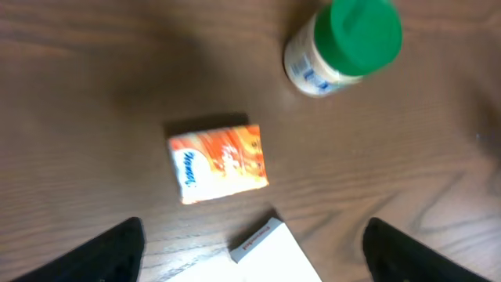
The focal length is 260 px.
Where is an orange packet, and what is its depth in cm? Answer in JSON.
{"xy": [218, 157], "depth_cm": 19.6}
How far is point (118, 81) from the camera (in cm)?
20.8
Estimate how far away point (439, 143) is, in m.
0.31
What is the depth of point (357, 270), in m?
0.26
